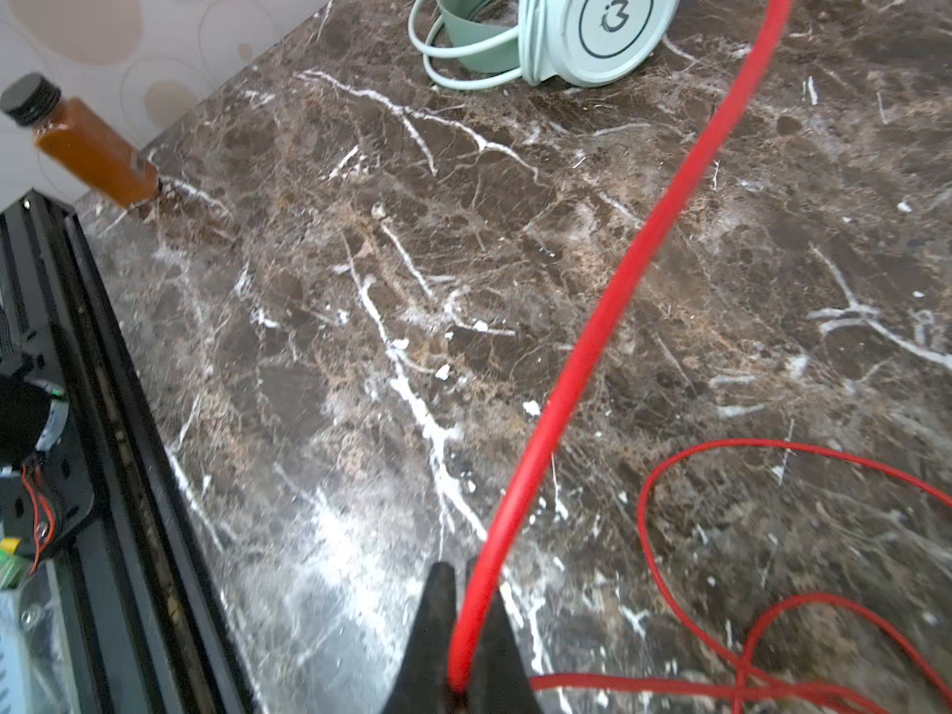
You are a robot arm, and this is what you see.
**Question:** If motion from the white headset's position to the brown bottle at pixel (75, 137)'s position continued one more equal step, would it end up to the right or left of the brown bottle at pixel (75, 137)?
**Answer:** left

**Question:** In a left-right flipped copy of this picture, which side would the brown bottle at pixel (75, 137) be on relative to the white headset, left or right?
**Answer:** right

